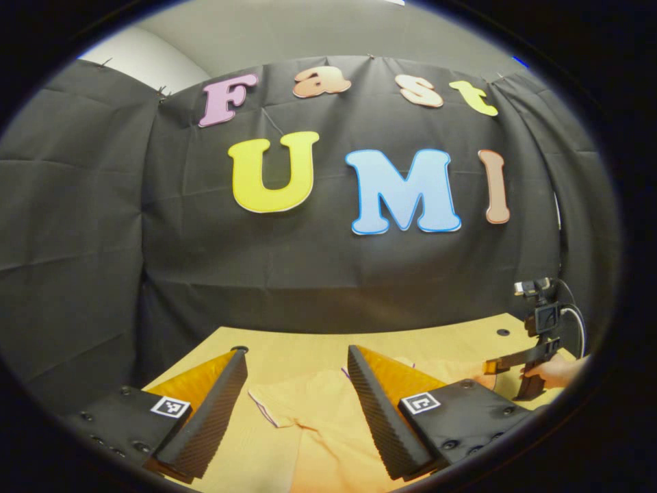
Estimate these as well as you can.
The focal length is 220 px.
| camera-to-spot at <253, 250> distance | 780 mm |
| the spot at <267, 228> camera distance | 783 mm |
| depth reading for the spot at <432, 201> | 727 mm |
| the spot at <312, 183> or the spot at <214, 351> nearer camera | the spot at <214, 351> |
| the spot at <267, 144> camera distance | 822 mm |
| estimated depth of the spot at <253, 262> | 777 mm |
